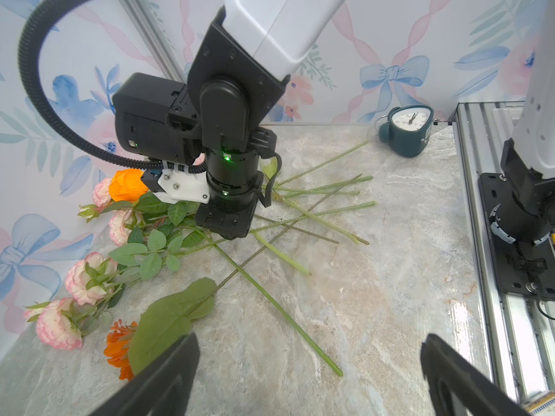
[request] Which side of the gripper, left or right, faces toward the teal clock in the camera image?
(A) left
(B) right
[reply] B
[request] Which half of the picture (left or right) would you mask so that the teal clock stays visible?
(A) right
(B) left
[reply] B
